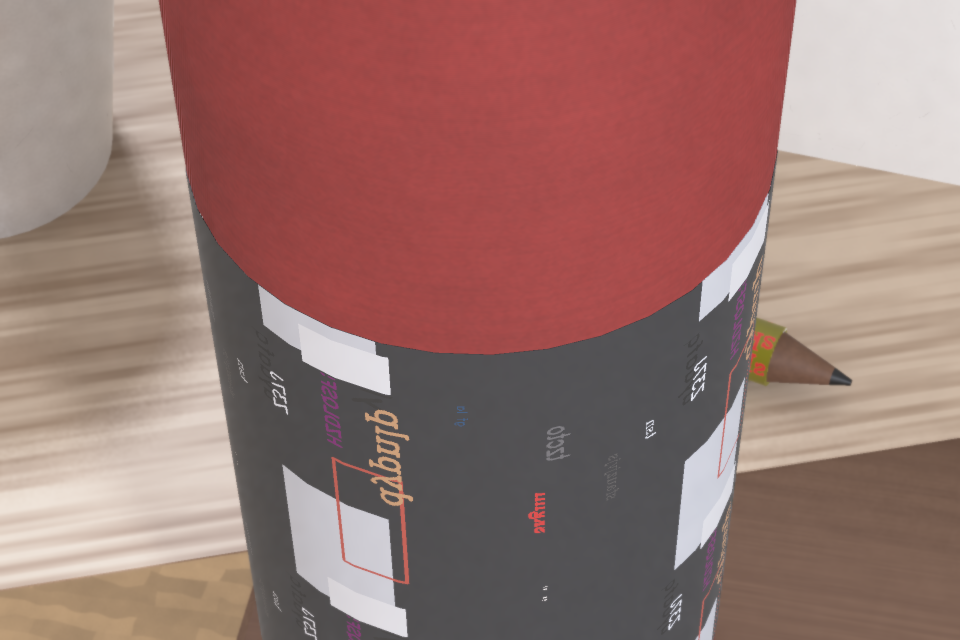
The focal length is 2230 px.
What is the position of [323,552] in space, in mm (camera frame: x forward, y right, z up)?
(307, -22, -32)

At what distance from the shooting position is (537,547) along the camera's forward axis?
0.294 metres

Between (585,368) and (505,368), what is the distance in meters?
0.010

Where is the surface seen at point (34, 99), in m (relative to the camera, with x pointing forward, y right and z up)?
(0.445, -0.089, 0.044)

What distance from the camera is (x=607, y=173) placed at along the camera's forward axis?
242 mm

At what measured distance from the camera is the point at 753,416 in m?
0.444

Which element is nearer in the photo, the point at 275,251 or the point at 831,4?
the point at 275,251

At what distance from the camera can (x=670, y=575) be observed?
31.7 centimetres

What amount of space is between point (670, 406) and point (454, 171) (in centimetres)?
5.9

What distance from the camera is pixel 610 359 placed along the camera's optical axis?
268 millimetres

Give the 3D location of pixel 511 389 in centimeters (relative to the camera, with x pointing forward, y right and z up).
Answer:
(26.8, 0.4, -0.8)

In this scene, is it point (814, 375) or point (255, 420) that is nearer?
point (255, 420)

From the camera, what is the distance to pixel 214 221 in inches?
10.67

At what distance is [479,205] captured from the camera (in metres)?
0.242

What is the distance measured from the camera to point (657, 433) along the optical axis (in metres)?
0.286

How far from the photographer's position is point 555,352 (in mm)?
263

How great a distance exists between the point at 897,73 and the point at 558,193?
0.782 feet

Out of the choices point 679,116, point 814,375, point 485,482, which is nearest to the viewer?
point 679,116

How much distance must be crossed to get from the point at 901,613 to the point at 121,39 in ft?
0.739

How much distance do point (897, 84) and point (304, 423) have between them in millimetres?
222

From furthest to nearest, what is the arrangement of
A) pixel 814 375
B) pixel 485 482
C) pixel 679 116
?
pixel 814 375 → pixel 485 482 → pixel 679 116

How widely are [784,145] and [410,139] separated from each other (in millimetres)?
265

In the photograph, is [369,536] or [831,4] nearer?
[369,536]
